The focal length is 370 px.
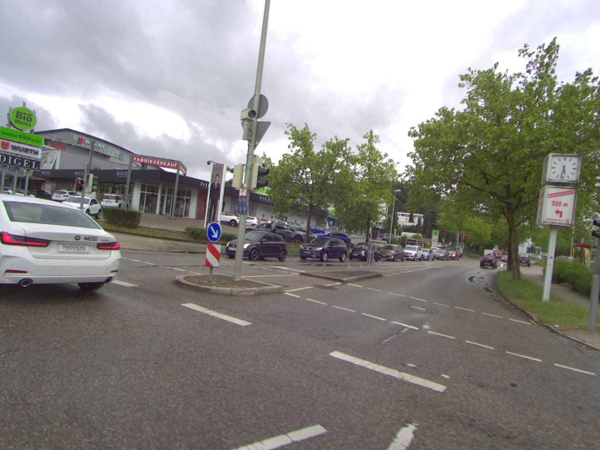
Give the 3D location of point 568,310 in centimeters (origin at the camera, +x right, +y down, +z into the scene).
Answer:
(833, 255, 1090)

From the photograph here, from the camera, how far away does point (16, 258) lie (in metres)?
4.86

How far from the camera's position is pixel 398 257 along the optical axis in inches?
1415

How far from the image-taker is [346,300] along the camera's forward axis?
9072mm

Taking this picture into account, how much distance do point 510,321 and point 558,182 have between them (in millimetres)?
6126

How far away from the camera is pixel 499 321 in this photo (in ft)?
30.2

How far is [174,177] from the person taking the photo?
40561 mm

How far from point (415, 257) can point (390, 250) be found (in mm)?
7158

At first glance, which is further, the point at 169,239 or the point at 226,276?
the point at 169,239

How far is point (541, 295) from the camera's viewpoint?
1388cm

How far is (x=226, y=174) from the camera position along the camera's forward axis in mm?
28084

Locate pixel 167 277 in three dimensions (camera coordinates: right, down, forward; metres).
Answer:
(-3.22, 1.23, 9.21)

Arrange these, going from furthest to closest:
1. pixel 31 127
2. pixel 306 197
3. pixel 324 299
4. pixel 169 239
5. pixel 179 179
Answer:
pixel 179 179 → pixel 31 127 → pixel 306 197 → pixel 169 239 → pixel 324 299

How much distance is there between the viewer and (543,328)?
9221 millimetres

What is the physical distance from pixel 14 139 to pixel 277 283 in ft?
105

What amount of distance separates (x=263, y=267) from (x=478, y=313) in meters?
8.15

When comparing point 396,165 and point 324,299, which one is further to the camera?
point 396,165

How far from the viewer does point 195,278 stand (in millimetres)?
8676

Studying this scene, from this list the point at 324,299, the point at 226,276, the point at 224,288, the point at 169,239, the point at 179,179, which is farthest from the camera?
the point at 179,179

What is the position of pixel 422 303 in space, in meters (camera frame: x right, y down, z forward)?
(3.61, 2.21, 10.61)

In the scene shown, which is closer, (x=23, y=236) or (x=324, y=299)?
(x=23, y=236)

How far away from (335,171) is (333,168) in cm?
29

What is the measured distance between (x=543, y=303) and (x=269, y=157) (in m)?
22.1
